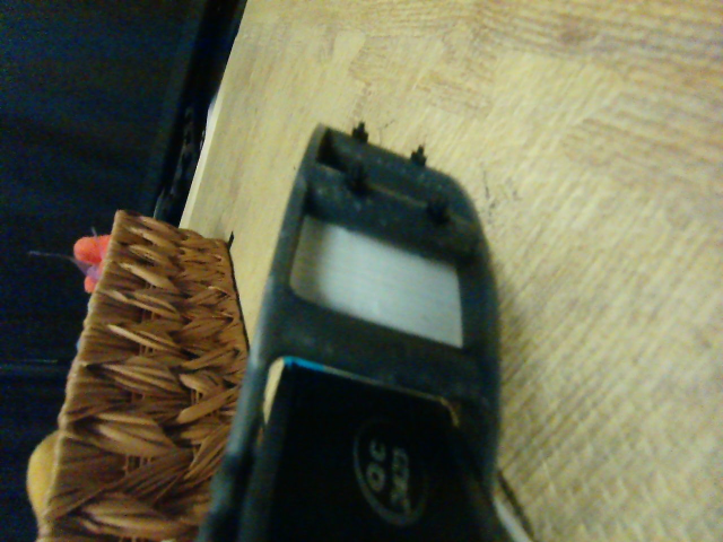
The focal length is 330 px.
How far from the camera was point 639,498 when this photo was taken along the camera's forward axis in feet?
0.198

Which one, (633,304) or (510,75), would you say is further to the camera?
(510,75)

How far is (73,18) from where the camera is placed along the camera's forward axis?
0.432 m

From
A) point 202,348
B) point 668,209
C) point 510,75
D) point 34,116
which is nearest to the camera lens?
point 668,209

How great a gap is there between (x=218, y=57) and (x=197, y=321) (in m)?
0.457

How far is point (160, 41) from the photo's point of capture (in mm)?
480

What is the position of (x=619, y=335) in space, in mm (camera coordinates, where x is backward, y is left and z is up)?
(-68, -59, -16)

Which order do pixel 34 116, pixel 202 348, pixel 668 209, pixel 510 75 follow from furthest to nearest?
pixel 34 116
pixel 202 348
pixel 510 75
pixel 668 209

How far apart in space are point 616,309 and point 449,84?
3.47 inches

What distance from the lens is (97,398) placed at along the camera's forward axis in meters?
0.152

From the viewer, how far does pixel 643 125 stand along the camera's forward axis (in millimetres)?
70

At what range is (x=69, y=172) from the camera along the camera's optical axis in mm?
514

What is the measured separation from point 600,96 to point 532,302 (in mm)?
51

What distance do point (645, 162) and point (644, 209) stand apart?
0.033 ft

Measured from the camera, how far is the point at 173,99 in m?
0.519

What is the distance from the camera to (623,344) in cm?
6.7

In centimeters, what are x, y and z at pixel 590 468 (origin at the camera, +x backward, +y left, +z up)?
(-6.8, -5.3, -4.2)

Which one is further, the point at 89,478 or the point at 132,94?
the point at 132,94

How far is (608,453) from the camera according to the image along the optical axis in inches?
2.59

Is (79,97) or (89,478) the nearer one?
(89,478)

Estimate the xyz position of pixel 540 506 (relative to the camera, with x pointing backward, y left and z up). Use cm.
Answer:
(-7.3, -4.7, -5.4)

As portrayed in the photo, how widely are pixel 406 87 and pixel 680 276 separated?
11.0 centimetres
